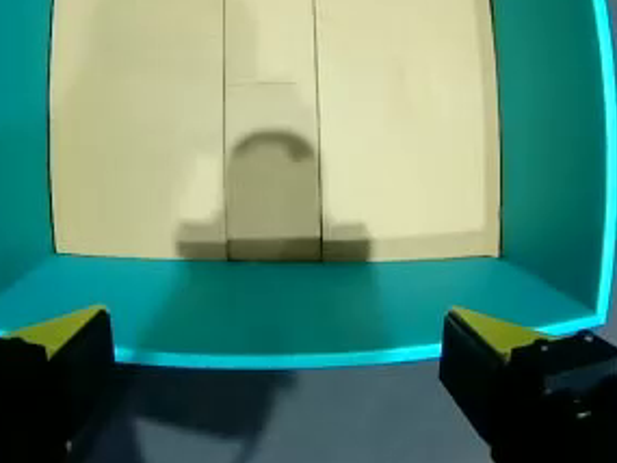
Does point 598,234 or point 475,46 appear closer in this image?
point 598,234

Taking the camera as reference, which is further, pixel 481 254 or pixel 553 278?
pixel 481 254

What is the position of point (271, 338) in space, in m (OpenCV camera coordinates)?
(-0.018, 0.054, 0.224)

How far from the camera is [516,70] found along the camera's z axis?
292 millimetres

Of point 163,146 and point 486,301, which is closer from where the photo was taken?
point 486,301

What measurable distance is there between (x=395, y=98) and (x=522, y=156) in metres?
0.103

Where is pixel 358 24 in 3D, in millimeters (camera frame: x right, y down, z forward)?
(37, -149, 308)

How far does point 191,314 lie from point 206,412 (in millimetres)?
165

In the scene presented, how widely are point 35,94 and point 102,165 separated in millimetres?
76

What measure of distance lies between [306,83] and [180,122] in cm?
9.5

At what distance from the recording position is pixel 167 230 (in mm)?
328

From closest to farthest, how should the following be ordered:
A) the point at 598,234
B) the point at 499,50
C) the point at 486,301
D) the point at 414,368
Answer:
the point at 598,234 < the point at 486,301 < the point at 499,50 < the point at 414,368

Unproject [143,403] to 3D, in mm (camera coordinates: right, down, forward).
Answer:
(-140, 155, 364)

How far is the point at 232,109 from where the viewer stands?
315 millimetres

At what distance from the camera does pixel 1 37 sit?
229 millimetres

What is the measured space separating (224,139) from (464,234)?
0.195 m

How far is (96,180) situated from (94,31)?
0.115 metres

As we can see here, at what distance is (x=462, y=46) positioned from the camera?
0.315 m

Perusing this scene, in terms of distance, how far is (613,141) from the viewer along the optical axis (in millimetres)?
202

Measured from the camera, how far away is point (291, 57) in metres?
0.310

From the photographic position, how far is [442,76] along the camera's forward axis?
1.047 feet

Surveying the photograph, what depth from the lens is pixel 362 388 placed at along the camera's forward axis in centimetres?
37.0

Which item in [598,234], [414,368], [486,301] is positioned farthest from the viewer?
[414,368]
